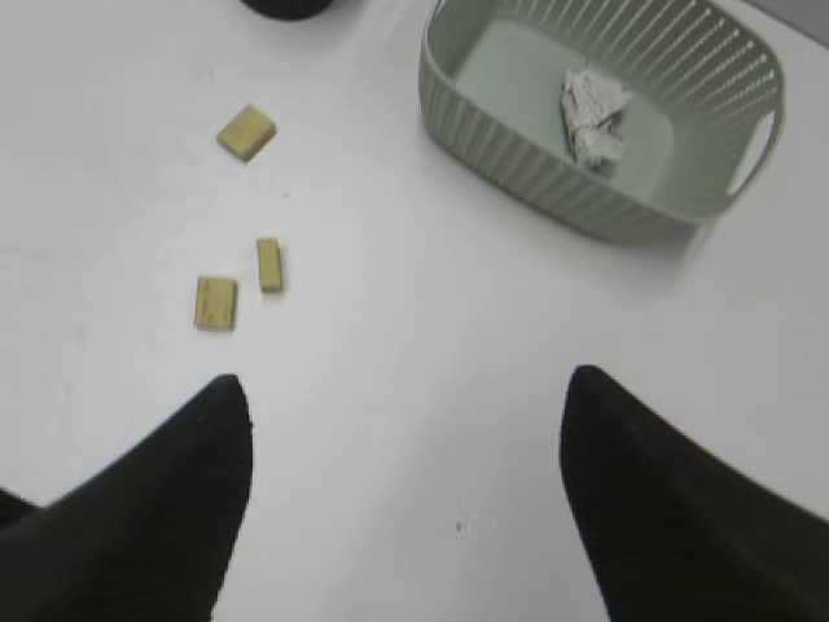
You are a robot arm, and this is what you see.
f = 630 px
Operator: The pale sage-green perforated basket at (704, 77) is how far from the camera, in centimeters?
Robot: About 42.6 cm from the camera.
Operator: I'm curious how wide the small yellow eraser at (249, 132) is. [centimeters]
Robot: About 3.2 cm.
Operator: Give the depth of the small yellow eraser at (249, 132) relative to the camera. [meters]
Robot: Roughly 0.398 m.
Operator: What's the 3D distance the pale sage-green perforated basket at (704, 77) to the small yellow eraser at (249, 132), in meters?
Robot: The distance is about 0.299 m.
